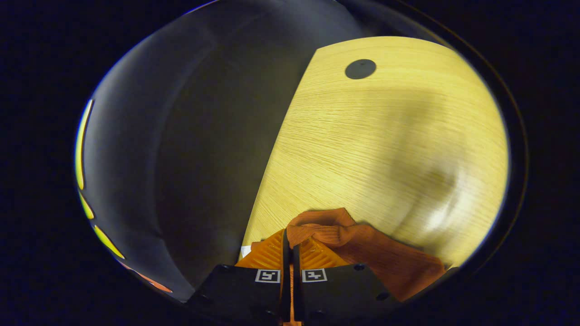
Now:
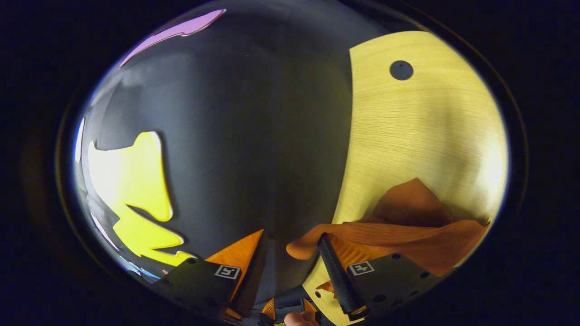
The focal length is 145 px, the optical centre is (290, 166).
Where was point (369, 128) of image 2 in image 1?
[297, 132]
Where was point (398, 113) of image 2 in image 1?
[336, 117]
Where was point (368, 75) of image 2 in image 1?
[319, 74]
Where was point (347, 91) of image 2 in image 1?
[287, 88]
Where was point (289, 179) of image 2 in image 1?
[178, 177]
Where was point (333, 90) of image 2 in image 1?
[268, 83]
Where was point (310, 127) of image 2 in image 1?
[217, 118]
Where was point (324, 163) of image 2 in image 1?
[230, 165]
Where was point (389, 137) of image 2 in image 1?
[317, 145]
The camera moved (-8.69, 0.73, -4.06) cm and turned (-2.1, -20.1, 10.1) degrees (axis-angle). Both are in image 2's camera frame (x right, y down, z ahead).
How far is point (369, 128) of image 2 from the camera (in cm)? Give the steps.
Match in image 1: (297, 132)
Lens distortion: too large to triangulate
Depth by eye ≈ 27.6 cm
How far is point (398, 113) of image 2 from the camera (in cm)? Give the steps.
Match in image 1: (336, 117)
Lens distortion: too large to triangulate
Depth by eye ≈ 19.8 cm
